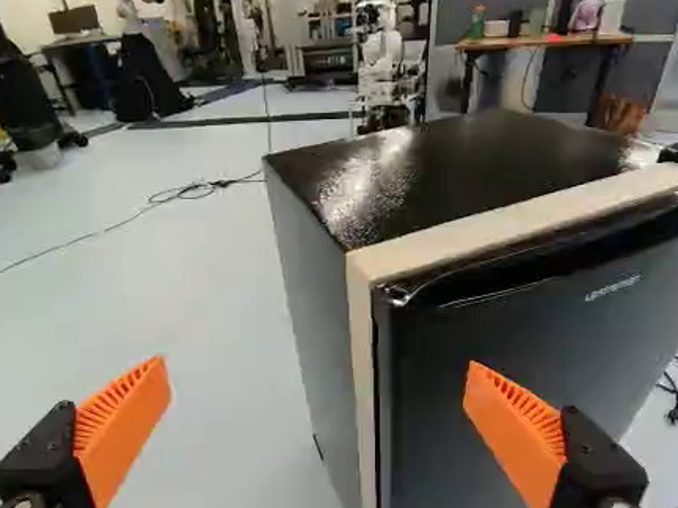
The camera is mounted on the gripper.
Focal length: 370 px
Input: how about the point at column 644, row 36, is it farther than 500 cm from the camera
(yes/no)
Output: no
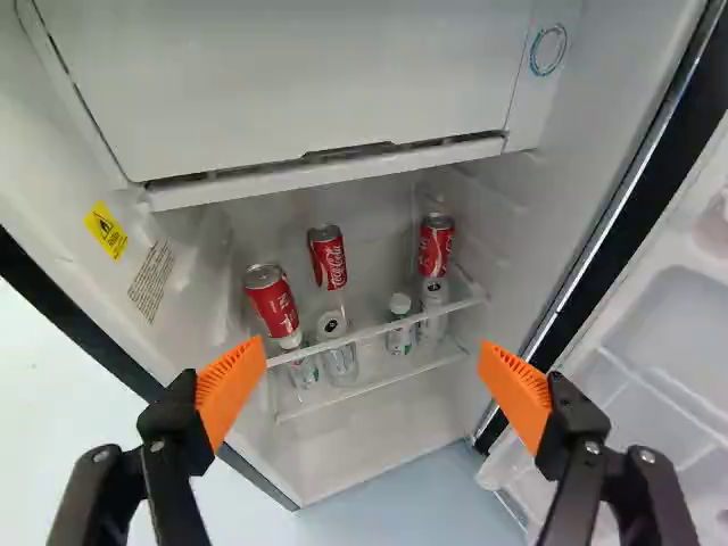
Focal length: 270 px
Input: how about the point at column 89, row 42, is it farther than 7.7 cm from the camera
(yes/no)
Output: yes
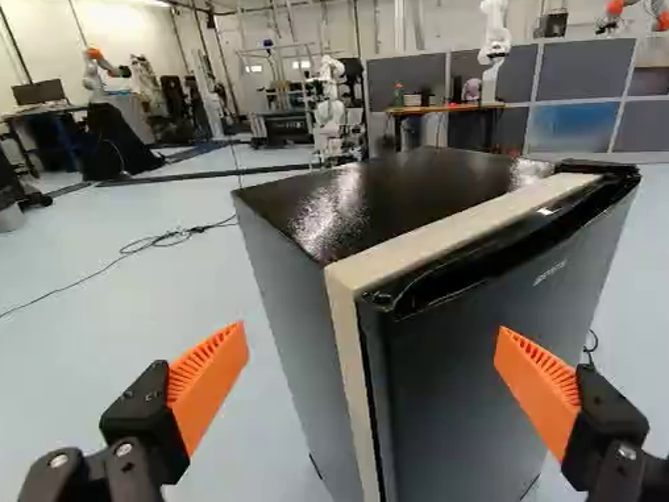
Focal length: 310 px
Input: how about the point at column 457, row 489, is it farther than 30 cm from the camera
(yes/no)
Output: yes
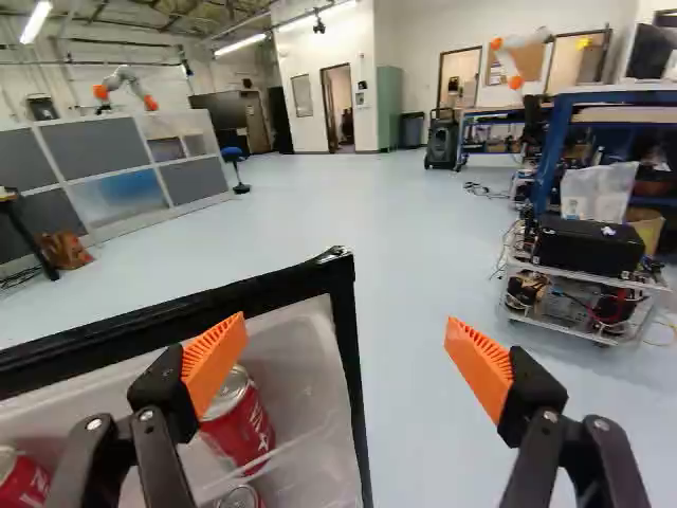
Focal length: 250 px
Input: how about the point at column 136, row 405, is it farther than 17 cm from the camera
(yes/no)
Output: no
